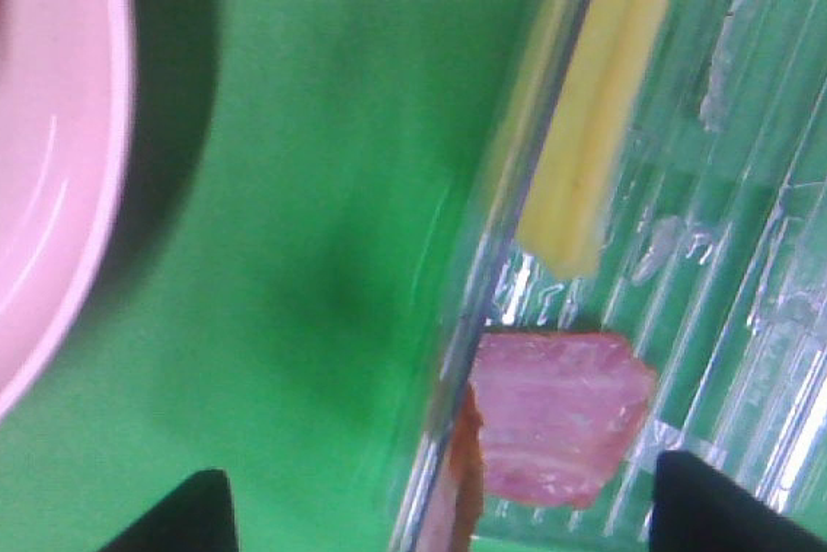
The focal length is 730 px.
1. Is the separation between the plate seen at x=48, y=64 and the tool tip below 7 centimetres?
nope
